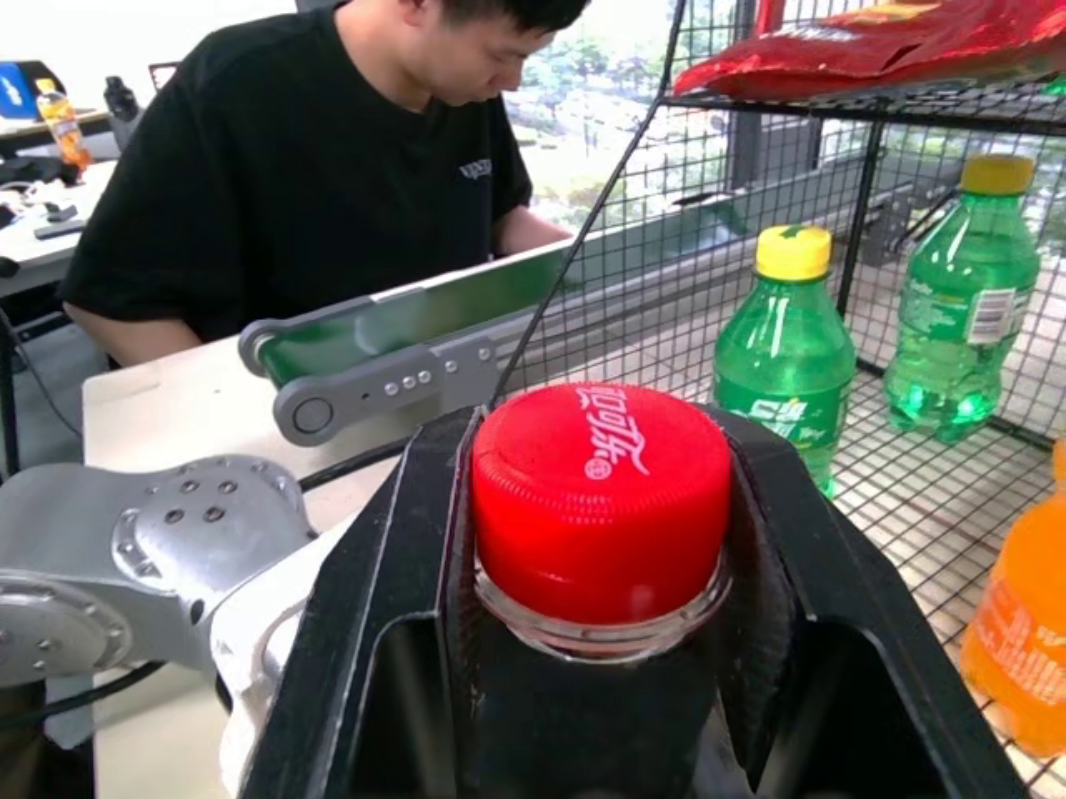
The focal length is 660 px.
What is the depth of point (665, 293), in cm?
51.8
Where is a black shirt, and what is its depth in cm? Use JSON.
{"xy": [315, 152], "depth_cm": 72.7}
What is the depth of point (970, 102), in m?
0.207
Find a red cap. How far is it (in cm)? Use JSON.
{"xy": [600, 483], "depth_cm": 6.9}
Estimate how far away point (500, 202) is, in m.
1.019
